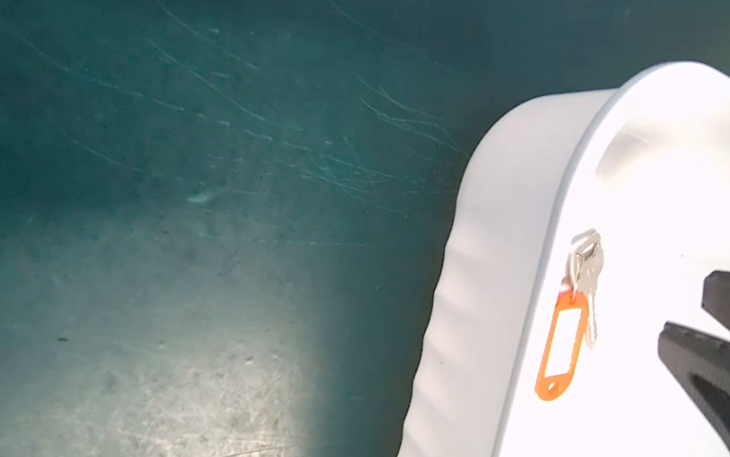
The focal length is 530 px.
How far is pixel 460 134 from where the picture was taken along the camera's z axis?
0.182 metres

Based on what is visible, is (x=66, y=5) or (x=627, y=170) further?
(x=627, y=170)

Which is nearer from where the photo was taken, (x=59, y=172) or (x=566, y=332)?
(x=59, y=172)

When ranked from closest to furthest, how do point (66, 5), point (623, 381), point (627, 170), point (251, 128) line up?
1. point (66, 5)
2. point (251, 128)
3. point (627, 170)
4. point (623, 381)

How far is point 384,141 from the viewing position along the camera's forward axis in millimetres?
172

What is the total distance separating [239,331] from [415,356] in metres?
0.063

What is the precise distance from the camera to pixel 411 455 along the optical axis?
187 mm

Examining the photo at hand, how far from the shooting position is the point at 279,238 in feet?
0.548

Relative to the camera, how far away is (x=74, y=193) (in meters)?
0.145

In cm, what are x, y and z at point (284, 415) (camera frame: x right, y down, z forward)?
(-2.4, 5.6, 18.3)

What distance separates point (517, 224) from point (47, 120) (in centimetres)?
11.6

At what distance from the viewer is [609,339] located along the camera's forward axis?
0.238 meters

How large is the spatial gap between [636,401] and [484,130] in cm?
17.0

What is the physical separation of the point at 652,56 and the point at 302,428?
0.642 feet

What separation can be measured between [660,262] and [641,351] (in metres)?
0.045

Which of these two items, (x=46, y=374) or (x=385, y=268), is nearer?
(x=46, y=374)

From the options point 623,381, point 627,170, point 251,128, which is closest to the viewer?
point 251,128

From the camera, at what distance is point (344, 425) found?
19.3 cm

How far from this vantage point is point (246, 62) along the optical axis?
0.151m

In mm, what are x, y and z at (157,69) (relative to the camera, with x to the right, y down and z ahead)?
(-49, -37, 144)

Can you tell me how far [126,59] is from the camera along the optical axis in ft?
0.464

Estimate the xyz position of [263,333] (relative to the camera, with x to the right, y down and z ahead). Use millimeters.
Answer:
(-29, 30, 173)

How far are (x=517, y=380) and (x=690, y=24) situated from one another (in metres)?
0.183
